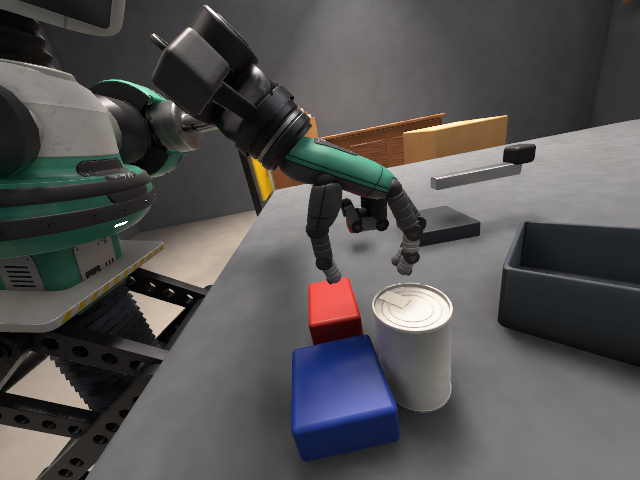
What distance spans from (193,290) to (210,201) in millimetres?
4341

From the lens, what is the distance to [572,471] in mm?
162

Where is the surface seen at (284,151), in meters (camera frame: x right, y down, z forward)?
(-0.029, -0.072, 0.203)

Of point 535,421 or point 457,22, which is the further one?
point 457,22

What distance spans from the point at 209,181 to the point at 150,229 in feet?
4.896

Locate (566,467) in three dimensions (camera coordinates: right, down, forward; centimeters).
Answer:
(16.2, 14.9, 16.4)

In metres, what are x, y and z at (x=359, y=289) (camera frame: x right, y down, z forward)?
(0.062, 0.078, 0.390)

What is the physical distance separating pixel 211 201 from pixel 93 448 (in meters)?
4.472

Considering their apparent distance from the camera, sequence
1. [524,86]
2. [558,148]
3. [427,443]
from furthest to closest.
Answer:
1. [524,86]
2. [558,148]
3. [427,443]

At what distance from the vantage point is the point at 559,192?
0.609 meters

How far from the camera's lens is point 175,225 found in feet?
15.160

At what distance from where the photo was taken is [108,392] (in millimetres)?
466

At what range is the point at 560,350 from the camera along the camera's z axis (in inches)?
9.38

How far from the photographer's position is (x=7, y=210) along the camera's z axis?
279mm

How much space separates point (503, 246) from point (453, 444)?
1.162 ft

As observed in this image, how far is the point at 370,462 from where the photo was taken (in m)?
0.185

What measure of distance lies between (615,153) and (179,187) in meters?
4.985

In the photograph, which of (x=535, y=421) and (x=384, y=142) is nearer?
(x=535, y=421)

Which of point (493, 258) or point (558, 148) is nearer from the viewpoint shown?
point (493, 258)

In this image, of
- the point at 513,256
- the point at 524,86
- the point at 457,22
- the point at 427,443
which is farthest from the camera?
the point at 524,86

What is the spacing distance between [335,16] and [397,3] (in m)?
0.904

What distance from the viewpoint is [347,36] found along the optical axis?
3692 mm

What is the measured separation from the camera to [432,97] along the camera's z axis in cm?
404.2
